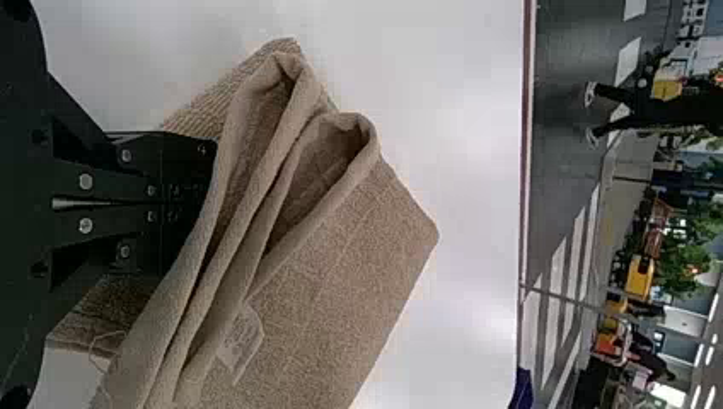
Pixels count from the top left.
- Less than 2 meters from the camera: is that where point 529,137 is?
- nope
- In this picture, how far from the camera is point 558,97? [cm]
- 361.0 centimeters
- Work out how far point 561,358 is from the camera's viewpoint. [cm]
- 589.7 centimeters
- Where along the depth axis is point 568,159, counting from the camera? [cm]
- 428.0 centimeters
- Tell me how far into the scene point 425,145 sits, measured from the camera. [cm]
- 35.5 centimeters
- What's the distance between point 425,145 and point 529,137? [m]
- 3.171 meters
